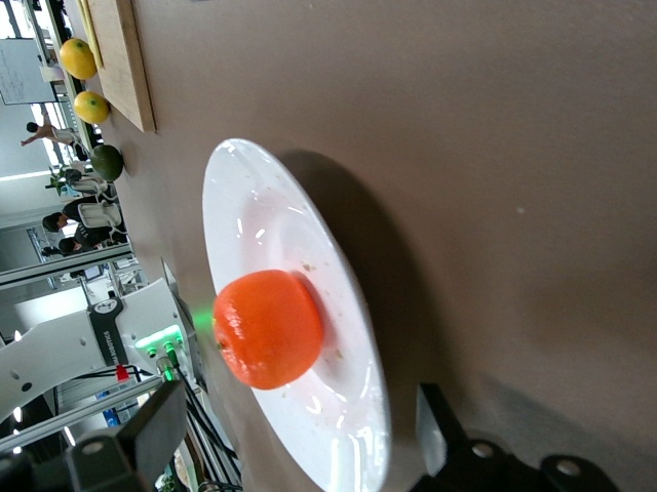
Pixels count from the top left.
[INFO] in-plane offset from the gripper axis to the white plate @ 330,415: 11mm right; 44mm down
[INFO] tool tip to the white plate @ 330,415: 74mm
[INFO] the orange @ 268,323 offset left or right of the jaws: 20mm left
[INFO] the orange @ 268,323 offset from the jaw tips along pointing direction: 38mm
